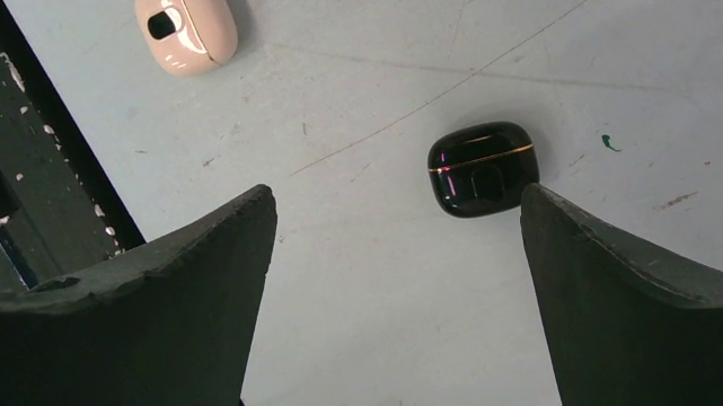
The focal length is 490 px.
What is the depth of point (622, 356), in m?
0.081
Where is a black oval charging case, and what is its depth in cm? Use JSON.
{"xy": [482, 160], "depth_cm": 23.6}
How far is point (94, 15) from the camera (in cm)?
26.6
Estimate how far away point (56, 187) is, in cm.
27.5
